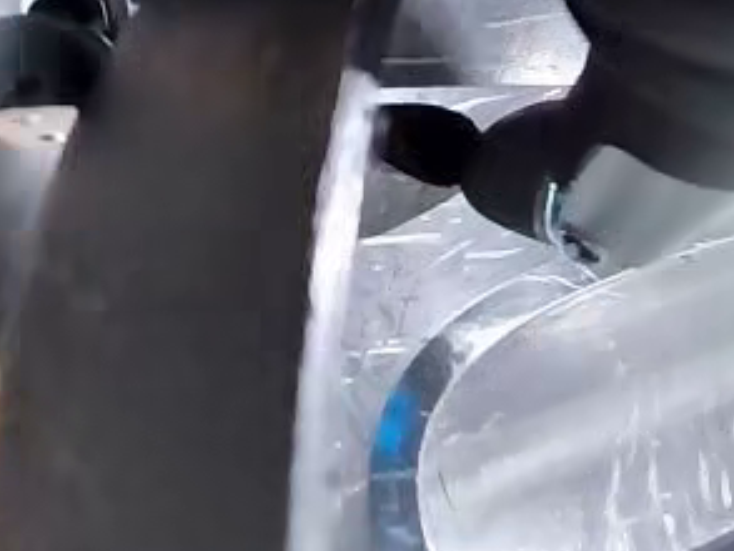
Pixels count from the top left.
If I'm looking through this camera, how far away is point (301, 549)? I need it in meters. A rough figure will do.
0.06m

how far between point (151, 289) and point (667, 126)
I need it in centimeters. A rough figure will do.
6cm

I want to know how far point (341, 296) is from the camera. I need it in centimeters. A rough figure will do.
6cm

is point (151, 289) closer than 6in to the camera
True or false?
true

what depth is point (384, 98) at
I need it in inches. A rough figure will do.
6in

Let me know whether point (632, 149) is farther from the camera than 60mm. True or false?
true

